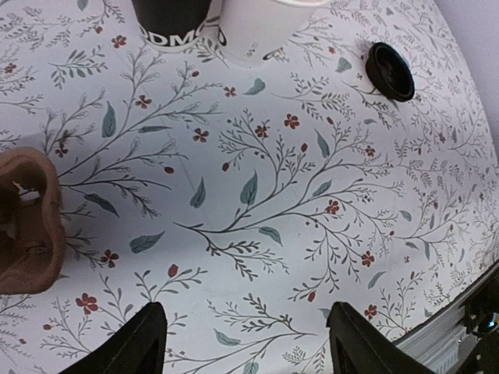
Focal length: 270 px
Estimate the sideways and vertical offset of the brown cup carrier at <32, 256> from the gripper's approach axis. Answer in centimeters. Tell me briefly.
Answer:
Move the gripper 17.2 cm left and 3.4 cm down.
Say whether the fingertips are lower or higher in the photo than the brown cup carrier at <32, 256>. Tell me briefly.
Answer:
In the photo, the fingertips appear lower than the brown cup carrier at <32, 256>.
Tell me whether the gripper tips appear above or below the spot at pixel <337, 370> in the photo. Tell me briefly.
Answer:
In the photo, the gripper tips are above the spot at pixel <337, 370>.
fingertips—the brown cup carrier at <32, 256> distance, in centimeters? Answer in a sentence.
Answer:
The distance separating the brown cup carrier at <32, 256> from the fingertips is 18.4 cm.
